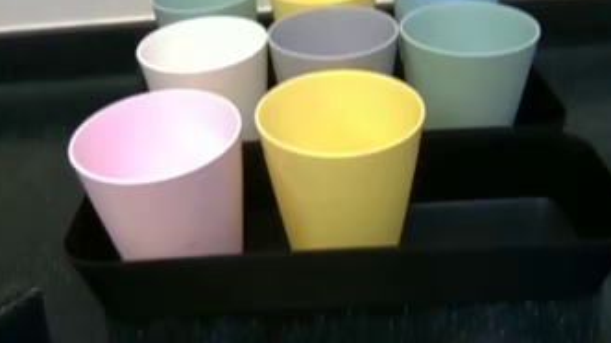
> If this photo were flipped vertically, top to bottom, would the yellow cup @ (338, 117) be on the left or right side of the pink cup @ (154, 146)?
right
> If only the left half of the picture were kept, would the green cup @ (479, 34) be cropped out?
yes
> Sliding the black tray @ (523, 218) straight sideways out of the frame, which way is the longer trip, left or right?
left
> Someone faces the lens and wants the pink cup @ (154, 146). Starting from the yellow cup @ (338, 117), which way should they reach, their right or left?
right
